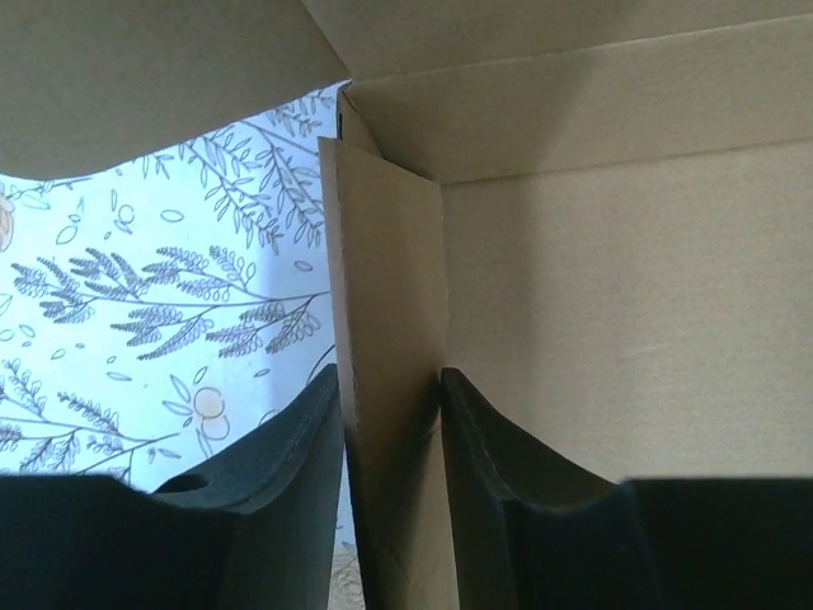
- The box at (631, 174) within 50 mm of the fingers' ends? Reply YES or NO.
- NO
